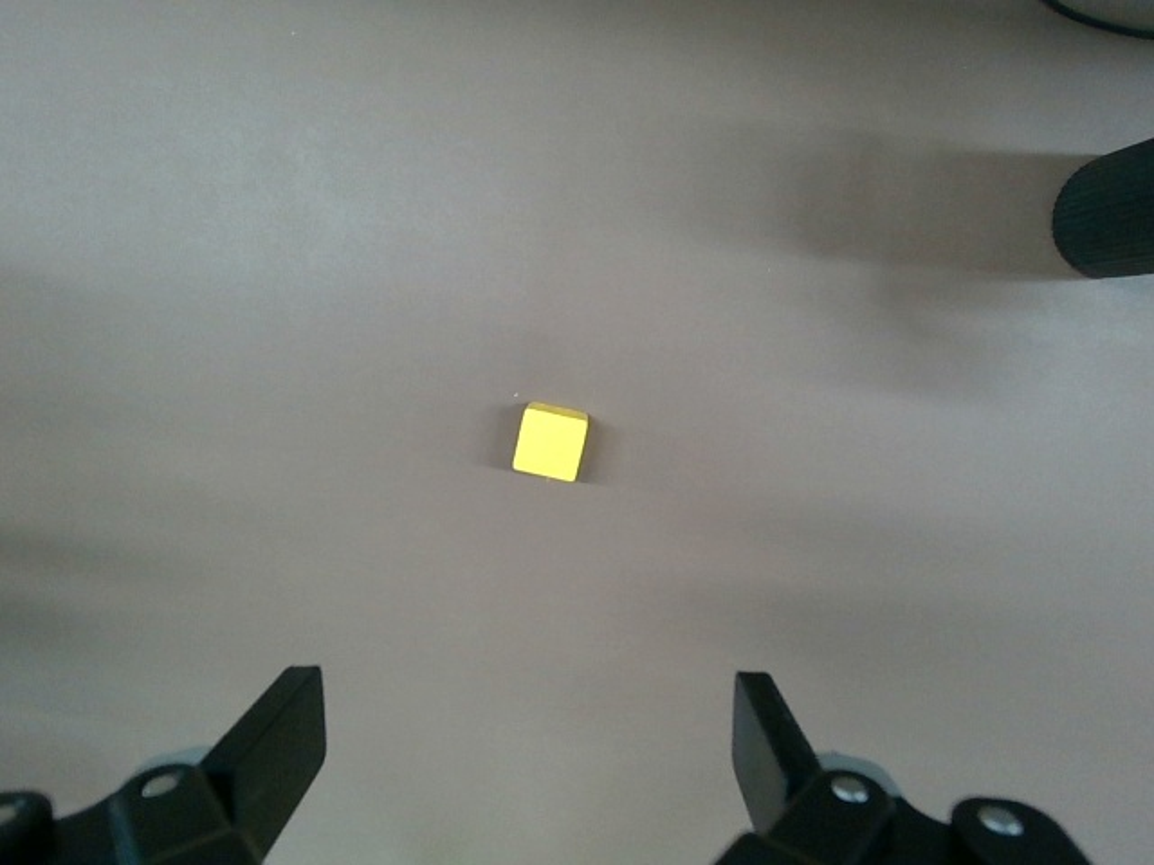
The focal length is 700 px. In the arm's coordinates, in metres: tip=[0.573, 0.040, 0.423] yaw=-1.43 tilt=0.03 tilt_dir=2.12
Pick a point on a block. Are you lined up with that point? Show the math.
Block: at (550, 446)
Going straight down, the gripper lands at: (575, 451)
Offset right in the picture ≈ -0.019 m
Offset up in the picture ≈ 0.004 m
Picture right, in the arm's axes = (cos(yaw), sin(yaw)) = (cos(-1.43), sin(-1.43)) = (0.140, -0.990)
Picture up, in the arm's axes = (-sin(yaw), cos(yaw)) = (0.990, 0.140)
Move = offset right · picture right + offset up · picture up = -0.019 · (0.140, -0.990) + 0.004 · (0.990, 0.140) = (0.001, 0.019) m
Goal = tip + move = (0.573, 0.040) + (0.001, 0.019) = (0.574, 0.059) m
Length of the move = √(0.001² + 0.019²) = 0.019 m
Lined up (within 0.02 m)? 0.019 < 0.02, so yes
